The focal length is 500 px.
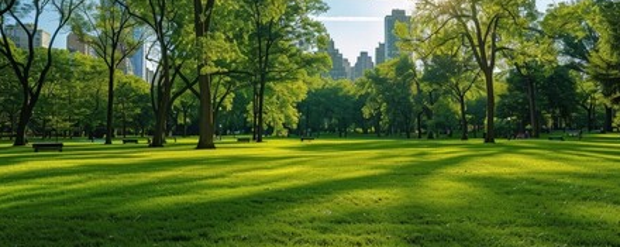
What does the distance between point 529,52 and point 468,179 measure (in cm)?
2782

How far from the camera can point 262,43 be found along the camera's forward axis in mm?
43940

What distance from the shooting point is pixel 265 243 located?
5.05m

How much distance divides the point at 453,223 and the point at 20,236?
471cm

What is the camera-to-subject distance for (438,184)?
9.20 m

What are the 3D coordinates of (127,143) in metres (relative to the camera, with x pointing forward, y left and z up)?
(42.38, 15.10, -1.62)

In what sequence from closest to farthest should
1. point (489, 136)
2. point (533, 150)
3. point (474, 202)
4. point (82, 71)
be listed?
point (474, 202), point (533, 150), point (489, 136), point (82, 71)

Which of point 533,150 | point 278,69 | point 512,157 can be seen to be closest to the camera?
point 512,157

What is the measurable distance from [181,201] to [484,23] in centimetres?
3235

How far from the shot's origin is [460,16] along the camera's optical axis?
32.4 metres

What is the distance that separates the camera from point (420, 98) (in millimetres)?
59512

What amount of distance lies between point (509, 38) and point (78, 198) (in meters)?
33.2

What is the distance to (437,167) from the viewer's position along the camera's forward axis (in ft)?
42.1

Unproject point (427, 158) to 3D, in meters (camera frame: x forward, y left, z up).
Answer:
(16.38, -3.86, -1.15)

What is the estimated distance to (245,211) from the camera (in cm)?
664

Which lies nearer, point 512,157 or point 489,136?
point 512,157

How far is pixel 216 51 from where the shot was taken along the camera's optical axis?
24.2 metres

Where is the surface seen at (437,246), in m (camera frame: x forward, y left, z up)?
(4.85, -1.23, -1.18)

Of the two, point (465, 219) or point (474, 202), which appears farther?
point (474, 202)

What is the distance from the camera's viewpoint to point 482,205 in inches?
268

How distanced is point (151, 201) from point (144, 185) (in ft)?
6.87

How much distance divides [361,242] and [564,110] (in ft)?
218

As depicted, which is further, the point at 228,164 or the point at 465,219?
the point at 228,164
